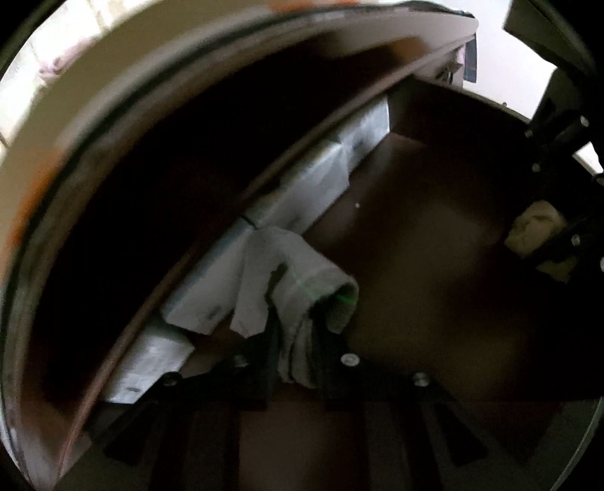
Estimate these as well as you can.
Question: Depth-wise, which is further back, pixel (438,343) or pixel (310,201)?
Answer: It's pixel (310,201).

Question: Distance from pixel (336,352) to pixel (436,186)?
Answer: Estimated: 18.4 centimetres.

Question: how far away is pixel (404,129) from the camera in this shot
Answer: Close to 19.1 centimetres.

Question: Roughly how much farther back than pixel (299,416) is pixel (375,182)?
Answer: I'd say 7.0 centimetres.

Question: Depth ordering question: pixel (336,352) in front of pixel (436,186) relative to the camera? Write 1 for yes and 0 for no.
Answer: 1

